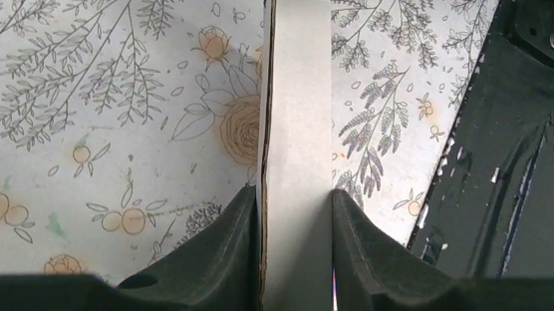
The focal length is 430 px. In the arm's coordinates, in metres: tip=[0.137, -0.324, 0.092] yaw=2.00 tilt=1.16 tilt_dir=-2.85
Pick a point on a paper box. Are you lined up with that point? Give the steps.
Paper box: at (294, 147)
Spot straight below the gripper: (297, 197)
Offset right in the picture ≈ -0.004 m
Offset up in the picture ≈ 0.015 m
Picture right, in the arm's axes = (cos(yaw), sin(yaw)) = (cos(2.00), sin(2.00)) = (-0.416, 0.909)
Picture up, in the arm's axes = (-sin(yaw), cos(yaw)) = (-0.909, -0.416)
Move = offset right × picture right + offset up × picture up = -0.004 × (-0.416, 0.909) + 0.015 × (-0.909, -0.416) = (-0.012, -0.010) m
Goal = tip + move = (0.137, -0.324) + (-0.012, -0.010) = (0.125, -0.334) m
Distance to move = √((-0.012)² + (-0.010)²) = 0.016 m
Lined up (within 0.02 m)? 0.016 < 0.02, so yes
